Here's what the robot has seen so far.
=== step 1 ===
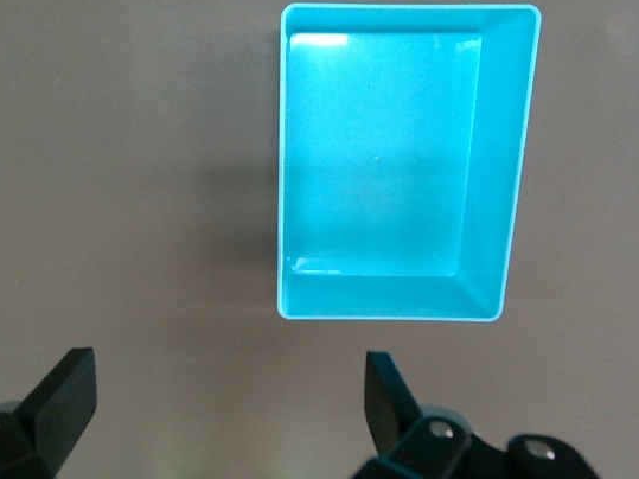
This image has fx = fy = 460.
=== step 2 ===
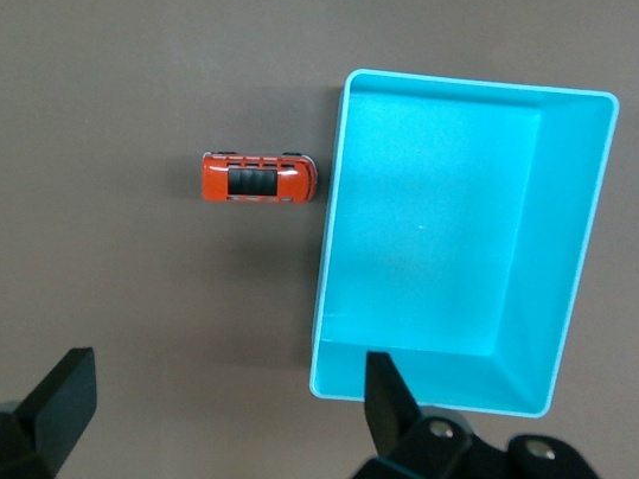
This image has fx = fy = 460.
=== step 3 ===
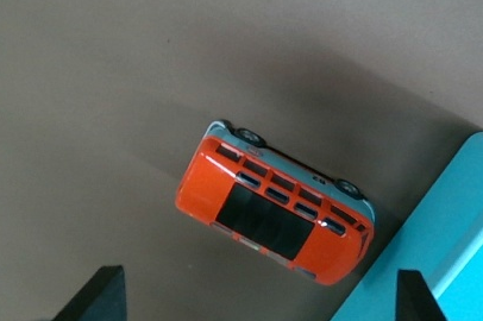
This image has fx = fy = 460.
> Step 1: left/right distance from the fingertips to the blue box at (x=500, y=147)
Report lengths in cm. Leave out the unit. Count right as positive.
25.8
